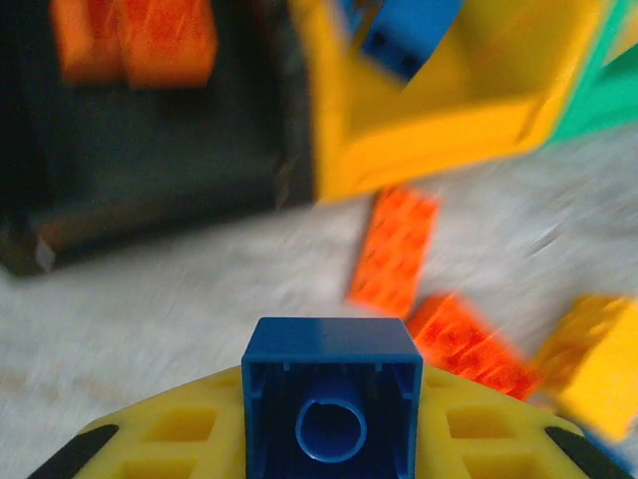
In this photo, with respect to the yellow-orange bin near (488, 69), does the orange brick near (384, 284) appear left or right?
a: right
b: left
b: left

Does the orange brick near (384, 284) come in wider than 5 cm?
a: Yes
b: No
b: No

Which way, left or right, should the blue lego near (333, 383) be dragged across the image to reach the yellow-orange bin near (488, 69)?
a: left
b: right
b: right

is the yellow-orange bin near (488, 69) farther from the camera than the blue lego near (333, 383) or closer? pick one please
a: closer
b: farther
b: farther

